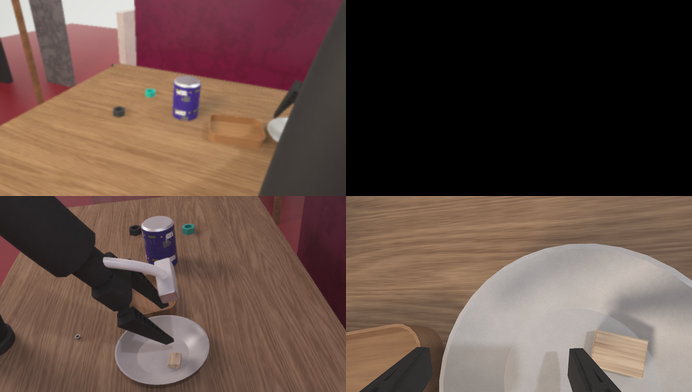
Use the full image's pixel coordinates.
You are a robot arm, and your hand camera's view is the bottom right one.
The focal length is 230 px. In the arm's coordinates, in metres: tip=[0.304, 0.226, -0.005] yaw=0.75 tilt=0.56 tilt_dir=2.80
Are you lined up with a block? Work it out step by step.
Block: at (620, 353)
Where the gripper would land: (521, 356)
Gap right in the picture: about 0.059 m
Gap up in the picture: about 0.004 m
Picture right, in the arm's axes = (cos(yaw), sin(yaw)) = (cos(0.75), sin(0.75)) = (0.732, 0.682)
Picture up, in the arm's axes = (-sin(yaw), cos(yaw)) = (-0.682, 0.732)
Move = gap right * picture right + gap up * picture up = 0.059 * (0.732, 0.682) + 0.004 * (-0.682, 0.732) = (0.040, 0.043) m
Target = tip + move = (0.304, 0.226) + (0.040, 0.043) = (0.344, 0.269) m
Distance to move = sqrt(0.040^2 + 0.043^2) = 0.059 m
Lined up (within 0.02 m)? 0.059 >= 0.02, so no
